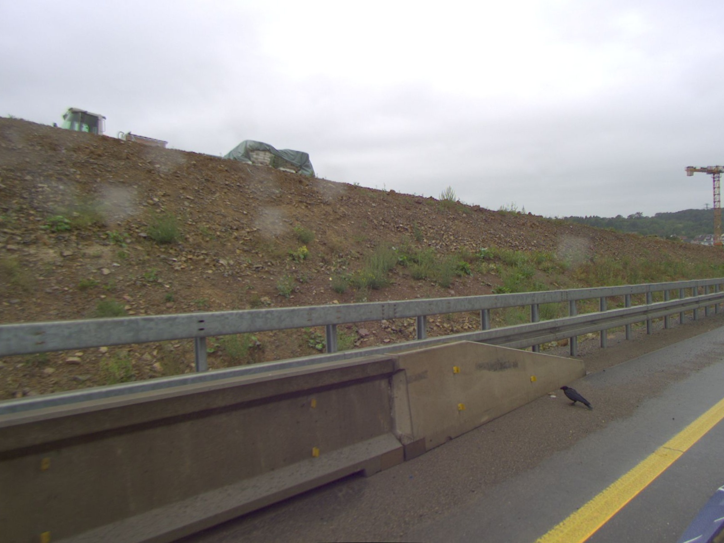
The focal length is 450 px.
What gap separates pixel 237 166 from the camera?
580 inches

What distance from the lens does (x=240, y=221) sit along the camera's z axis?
1156 centimetres

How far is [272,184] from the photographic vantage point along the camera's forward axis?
577 inches

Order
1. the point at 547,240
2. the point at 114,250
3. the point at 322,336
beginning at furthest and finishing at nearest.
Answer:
the point at 547,240, the point at 114,250, the point at 322,336

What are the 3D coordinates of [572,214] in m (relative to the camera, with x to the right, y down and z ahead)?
(13.86, -3.62, 29.15)

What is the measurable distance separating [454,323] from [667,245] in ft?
117

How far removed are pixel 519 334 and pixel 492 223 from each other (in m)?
15.6

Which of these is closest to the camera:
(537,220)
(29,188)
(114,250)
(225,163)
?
(114,250)

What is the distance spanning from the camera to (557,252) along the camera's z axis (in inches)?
827

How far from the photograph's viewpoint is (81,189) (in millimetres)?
9913

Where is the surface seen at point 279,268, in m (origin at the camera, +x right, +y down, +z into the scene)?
(-1.90, -0.08, 10.40)

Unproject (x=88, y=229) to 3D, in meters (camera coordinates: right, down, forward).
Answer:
(-5.31, -0.80, 8.85)

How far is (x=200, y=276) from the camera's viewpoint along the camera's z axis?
345 inches

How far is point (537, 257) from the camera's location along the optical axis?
60.9ft

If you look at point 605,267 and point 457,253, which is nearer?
point 457,253

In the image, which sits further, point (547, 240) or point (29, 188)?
point (547, 240)

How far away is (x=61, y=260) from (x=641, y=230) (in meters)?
41.8

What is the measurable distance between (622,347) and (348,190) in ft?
37.2

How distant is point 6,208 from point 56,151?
2772 millimetres

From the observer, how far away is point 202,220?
10.9m

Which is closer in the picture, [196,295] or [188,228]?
[196,295]

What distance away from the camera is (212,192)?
12377mm

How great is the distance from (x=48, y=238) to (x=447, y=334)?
7.82 meters
